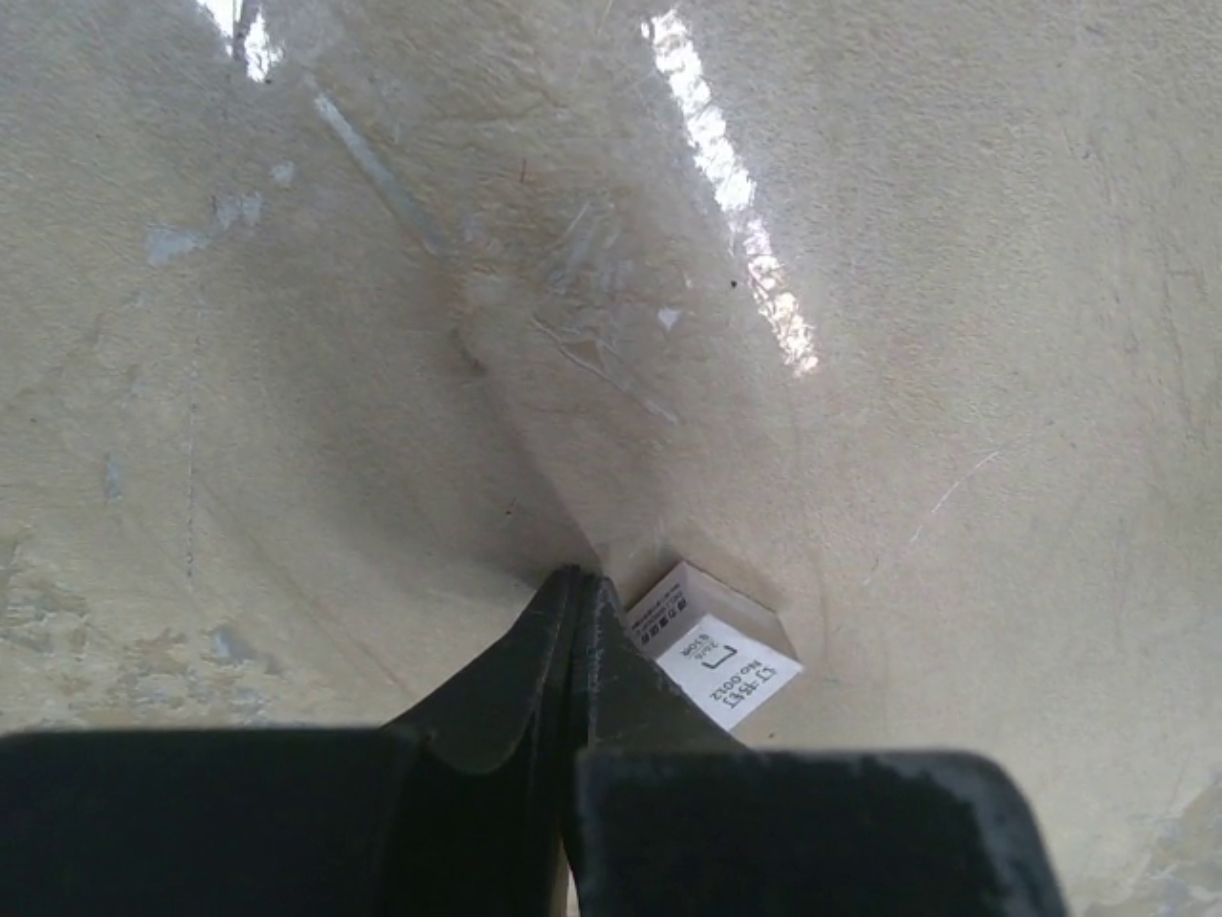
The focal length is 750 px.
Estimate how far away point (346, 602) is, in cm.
14.4
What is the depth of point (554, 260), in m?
0.114
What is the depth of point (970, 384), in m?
0.137
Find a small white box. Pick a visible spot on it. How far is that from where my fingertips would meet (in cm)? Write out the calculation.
Where the fingertips would meet: at (582, 587), depth ≈ 14.8 cm
Small white box: at (694, 621), depth ≈ 13.8 cm
Forward = object depth − fingertip depth = 13.8 − 14.8 = -1.0 cm
Right of the fingertips ≈ 2.1 cm
Down from the fingertips ≈ 0.5 cm
Total distance = √(forward² + right² + down²) = √((-1.0)² + 2.1² + 0.5²) = 2.4 cm
